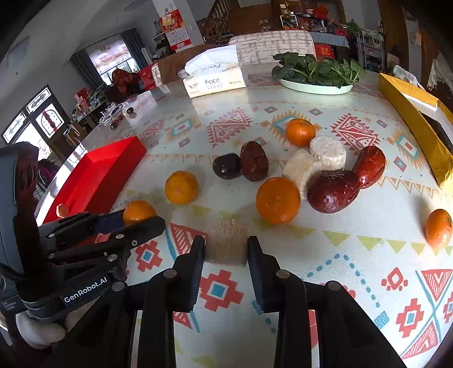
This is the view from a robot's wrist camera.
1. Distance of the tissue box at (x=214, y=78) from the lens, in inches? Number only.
12.4
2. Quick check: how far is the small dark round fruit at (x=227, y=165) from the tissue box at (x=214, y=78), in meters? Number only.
0.275
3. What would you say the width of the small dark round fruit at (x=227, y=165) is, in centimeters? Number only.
2.6
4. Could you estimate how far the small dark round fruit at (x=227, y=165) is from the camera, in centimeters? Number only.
15.8
